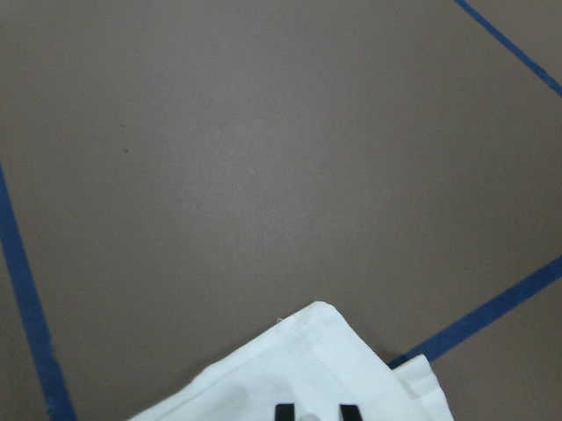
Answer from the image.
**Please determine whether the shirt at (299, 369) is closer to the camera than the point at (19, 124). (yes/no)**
yes

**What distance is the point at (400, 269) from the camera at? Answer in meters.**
around 0.23 m

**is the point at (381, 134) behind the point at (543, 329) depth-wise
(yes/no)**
yes

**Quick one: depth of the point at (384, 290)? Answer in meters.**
around 0.22 m

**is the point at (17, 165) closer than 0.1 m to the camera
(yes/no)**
no

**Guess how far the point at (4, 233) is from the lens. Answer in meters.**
around 0.22 m

